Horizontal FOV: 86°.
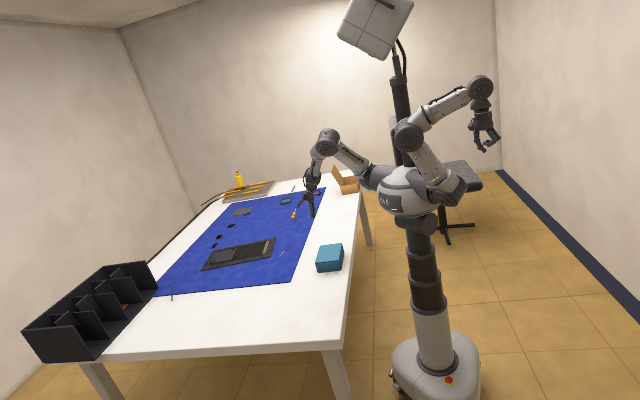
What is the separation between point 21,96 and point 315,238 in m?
2.893

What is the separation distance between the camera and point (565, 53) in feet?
7.414

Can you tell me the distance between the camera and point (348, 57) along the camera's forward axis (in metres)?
3.806

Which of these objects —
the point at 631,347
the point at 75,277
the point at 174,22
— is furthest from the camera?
the point at 174,22

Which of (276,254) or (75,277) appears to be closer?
(276,254)

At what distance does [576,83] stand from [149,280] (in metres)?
2.833

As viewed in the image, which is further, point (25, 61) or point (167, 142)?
point (167, 142)

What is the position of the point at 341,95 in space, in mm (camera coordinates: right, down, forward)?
(251, -1221, 3982)

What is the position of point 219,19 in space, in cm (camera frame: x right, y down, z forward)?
(-113.7, -204.3, 385.8)

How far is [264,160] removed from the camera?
446.2 centimetres

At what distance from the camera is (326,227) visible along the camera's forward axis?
6.698ft

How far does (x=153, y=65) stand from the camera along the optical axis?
4.187m

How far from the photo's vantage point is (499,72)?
3598 millimetres

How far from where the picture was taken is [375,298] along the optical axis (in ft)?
8.126

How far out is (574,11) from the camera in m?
2.081

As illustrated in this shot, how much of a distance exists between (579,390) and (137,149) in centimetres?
447.2

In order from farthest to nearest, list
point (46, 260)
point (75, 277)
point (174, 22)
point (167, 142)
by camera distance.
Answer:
point (167, 142) → point (174, 22) → point (75, 277) → point (46, 260)

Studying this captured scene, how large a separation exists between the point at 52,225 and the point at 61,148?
729mm

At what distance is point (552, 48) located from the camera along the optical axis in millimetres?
2418

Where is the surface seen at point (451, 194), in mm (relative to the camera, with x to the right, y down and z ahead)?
(408, -17, 1059)

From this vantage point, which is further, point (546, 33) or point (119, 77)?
point (119, 77)

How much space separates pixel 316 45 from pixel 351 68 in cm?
46.5

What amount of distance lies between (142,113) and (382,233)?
330.5 cm
